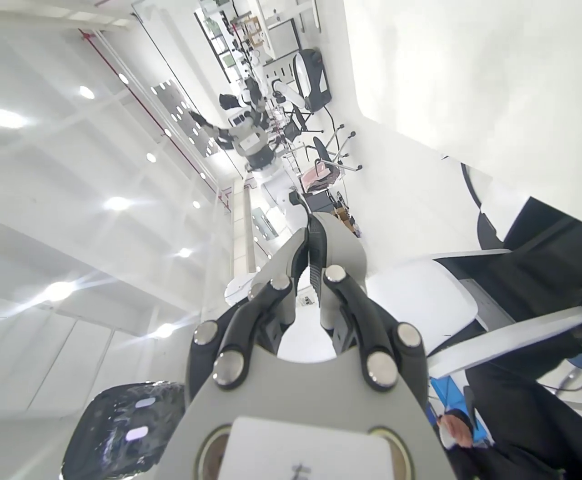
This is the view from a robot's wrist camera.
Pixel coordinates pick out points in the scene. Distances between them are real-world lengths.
What distance is there between point <264, 397> and point <177, 44>? -> 7.702 m
From the camera, how far is point <264, 397>? -> 0.053 m
What distance is point <82, 448> from the camera at? -> 0.380 m
What distance is point <187, 34> from the camera at? -> 5.098 m
please estimate depth for point <140, 169> -> 5.106 m
From where the camera stands, is point <394, 369> or point <177, 44> closer? -> point <394, 369>
Camera distance of point <251, 334>? -> 0.066 m
